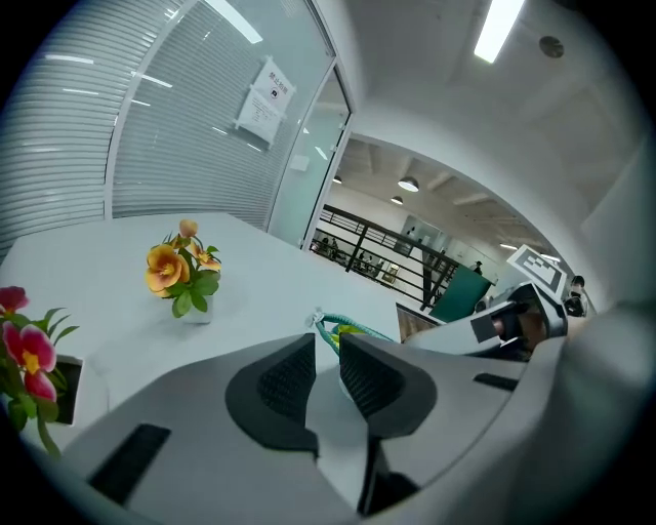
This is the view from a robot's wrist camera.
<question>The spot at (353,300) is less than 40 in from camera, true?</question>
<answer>Yep</answer>
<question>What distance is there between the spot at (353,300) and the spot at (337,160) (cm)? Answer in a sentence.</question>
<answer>The Euclidean distance from the spot at (353,300) to the spot at (337,160) measures 211.5 cm.</answer>
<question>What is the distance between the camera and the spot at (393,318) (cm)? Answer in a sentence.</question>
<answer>From the viewpoint of this photo, the spot at (393,318) is 42.9 cm away.</answer>
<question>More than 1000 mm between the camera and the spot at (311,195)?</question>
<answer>Yep</answer>
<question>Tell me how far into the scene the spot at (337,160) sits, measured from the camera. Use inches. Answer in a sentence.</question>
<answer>From where the picture was taken, the spot at (337,160) is about 76.6 in away.</answer>
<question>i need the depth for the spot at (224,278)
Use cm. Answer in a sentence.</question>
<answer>The camera sees the spot at (224,278) at a depth of 32.8 cm.</answer>
